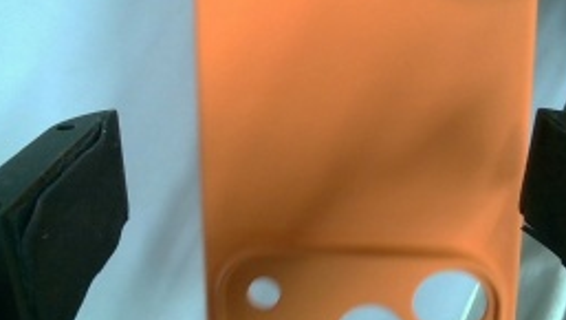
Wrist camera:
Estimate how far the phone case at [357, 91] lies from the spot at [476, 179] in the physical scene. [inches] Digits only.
1.3
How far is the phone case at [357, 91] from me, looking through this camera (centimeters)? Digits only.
10.1
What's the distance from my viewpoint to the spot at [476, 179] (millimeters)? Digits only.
103
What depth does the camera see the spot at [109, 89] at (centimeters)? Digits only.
15.7
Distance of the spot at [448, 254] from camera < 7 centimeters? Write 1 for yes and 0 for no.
0
